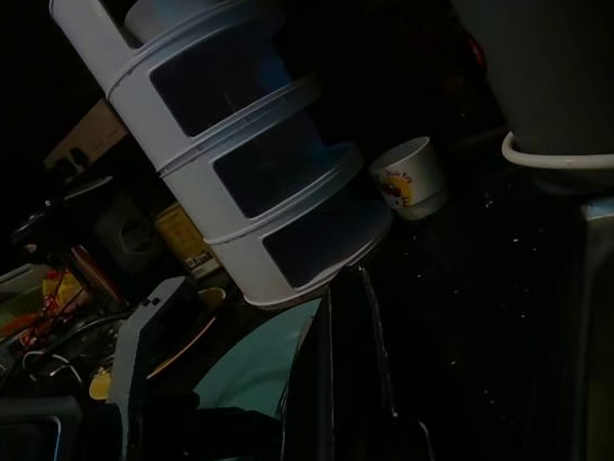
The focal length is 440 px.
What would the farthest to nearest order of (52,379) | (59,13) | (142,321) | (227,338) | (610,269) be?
(52,379), (227,338), (59,13), (610,269), (142,321)

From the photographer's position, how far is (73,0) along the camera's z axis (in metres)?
0.423

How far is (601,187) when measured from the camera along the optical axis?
371 mm

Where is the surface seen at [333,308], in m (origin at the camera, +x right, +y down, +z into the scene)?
(0.005, 0.015, 0.086)

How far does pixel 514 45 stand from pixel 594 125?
0.095 m

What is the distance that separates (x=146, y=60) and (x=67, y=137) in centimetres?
64.9

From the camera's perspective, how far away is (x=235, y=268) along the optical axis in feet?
1.718

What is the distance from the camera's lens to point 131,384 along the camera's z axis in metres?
0.250

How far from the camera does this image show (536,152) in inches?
15.64

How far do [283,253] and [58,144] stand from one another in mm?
755

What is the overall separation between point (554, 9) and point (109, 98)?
17.33 inches

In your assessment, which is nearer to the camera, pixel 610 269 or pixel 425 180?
pixel 610 269

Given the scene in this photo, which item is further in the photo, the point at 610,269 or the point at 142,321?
the point at 610,269

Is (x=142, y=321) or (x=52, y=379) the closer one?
(x=142, y=321)

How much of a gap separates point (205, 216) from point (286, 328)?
0.163 metres

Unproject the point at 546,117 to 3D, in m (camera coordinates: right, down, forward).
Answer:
(0.209, -0.099, 0.367)

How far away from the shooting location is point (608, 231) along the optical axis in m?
0.365

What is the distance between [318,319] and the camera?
8.8cm

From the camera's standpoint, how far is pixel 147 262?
2.611 feet

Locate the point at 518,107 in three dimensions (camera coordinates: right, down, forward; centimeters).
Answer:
(19.3, -11.2, 38.4)

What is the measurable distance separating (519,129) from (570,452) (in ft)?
0.935

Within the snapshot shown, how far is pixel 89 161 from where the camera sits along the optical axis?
96.9 centimetres

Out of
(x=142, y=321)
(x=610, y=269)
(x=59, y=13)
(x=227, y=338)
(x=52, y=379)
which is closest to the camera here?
(x=142, y=321)
